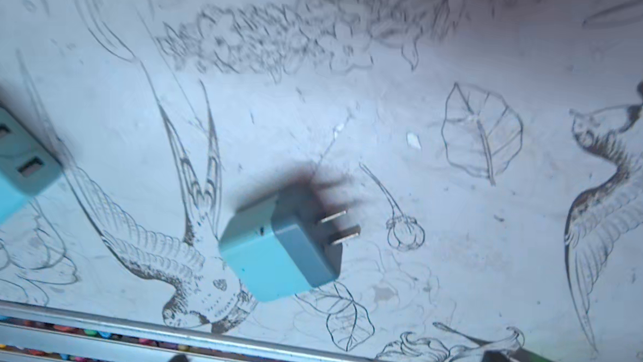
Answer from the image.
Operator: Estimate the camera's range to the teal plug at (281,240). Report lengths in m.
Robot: 0.16
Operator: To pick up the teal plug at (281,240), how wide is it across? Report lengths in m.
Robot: 0.05
